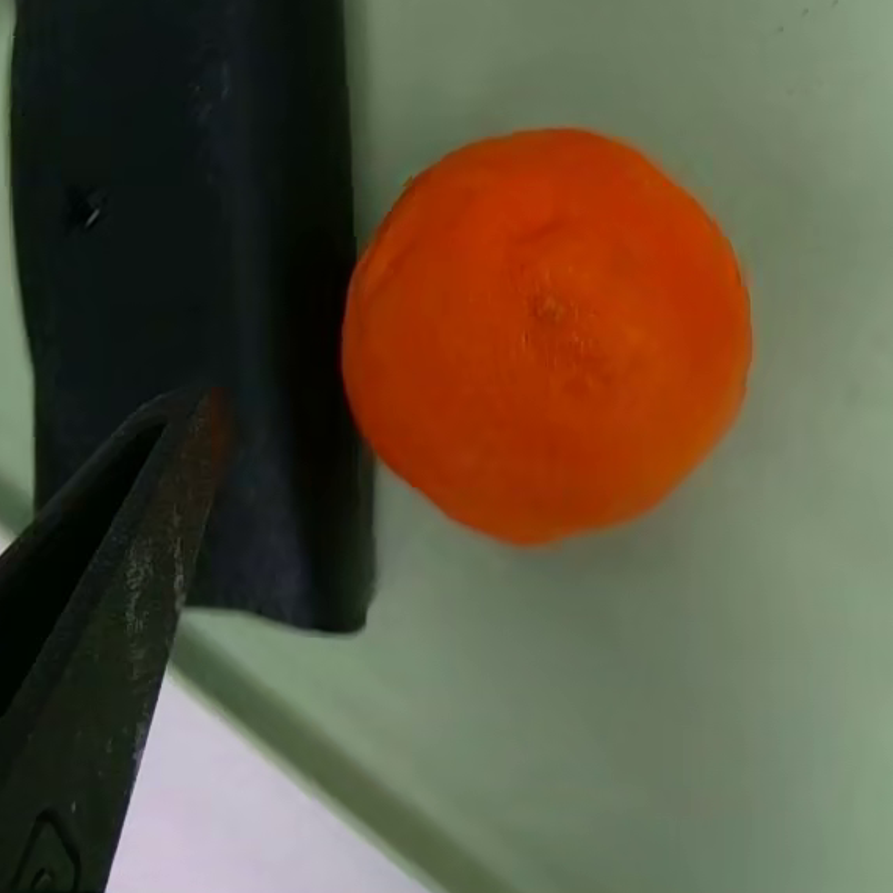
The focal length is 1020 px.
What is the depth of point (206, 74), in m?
0.192
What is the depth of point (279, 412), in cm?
19.5
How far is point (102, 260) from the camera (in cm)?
19.7
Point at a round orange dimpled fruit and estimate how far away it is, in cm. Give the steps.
Location: (550, 298)
Opposite edges: (421, 491), (669, 178)
Span in pixels = sqrt((669 - 421)**2 + (491 - 178)**2) = 399 px
Actual span ~ 6.5 cm
Distance from the camera = focal length * actual span / span in pixels = 1020 * 6.5 / 399 = 16.6 cm
